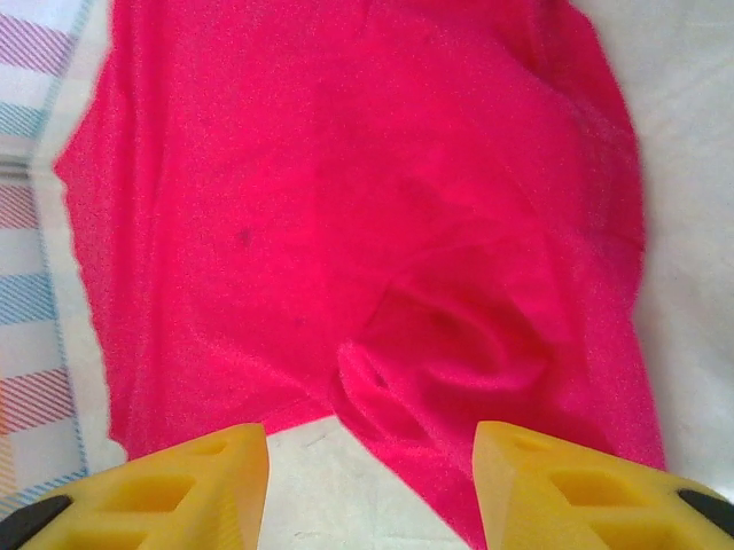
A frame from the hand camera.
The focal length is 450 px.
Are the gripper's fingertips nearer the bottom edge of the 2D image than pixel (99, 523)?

no

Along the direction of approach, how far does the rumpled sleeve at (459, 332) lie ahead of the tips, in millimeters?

113 millimeters

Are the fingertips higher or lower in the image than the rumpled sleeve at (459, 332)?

lower

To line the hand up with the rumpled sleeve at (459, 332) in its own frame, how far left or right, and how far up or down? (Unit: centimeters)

right: 4.4 centimeters and down: 4.7 centimeters

